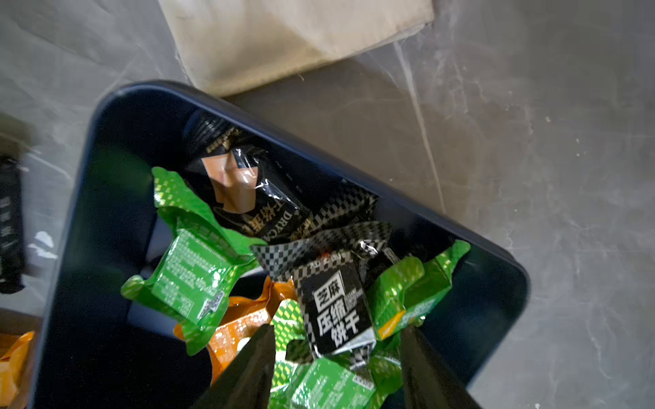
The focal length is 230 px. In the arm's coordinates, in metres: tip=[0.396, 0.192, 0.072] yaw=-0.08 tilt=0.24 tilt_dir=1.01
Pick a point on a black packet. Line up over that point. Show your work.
Black packet: pixel (336, 311)
Where the gripper would land: (330, 305)
Offset right in the image ≈ 0.003 m
Offset up in the image ≈ -0.003 m
Image right, in the arm's axes = (cos(yaw), sin(yaw)) = (cos(-0.08), sin(-0.08)) = (0.997, -0.080)
Image up, in the arm's axes = (-sin(yaw), cos(yaw)) = (0.080, 0.997)
Move = offset right × image right + offset up × image up = 0.003 × (0.997, -0.080) + (-0.003) × (0.080, 0.997) = (0.003, -0.003) m
Goal = tip + move = (0.396, 0.192) + (0.003, -0.003) = (0.399, 0.189) m
Distance to move = √(0.003² + (-0.003)²) = 0.004 m
Lined up before moving (within 0.02 m)? 0.004 < 0.02, so yes
